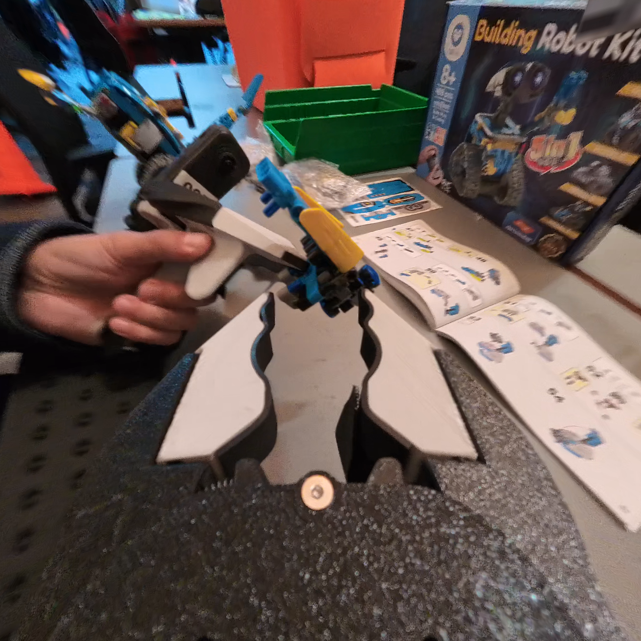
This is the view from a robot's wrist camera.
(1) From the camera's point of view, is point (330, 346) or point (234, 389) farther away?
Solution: point (330, 346)
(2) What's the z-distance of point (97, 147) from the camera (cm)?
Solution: 78.9
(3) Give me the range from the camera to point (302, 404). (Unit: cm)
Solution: 22.9
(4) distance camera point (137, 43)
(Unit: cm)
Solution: 214.9
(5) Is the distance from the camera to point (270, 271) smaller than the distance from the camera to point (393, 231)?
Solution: Yep
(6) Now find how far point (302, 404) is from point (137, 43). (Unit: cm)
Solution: 331.5
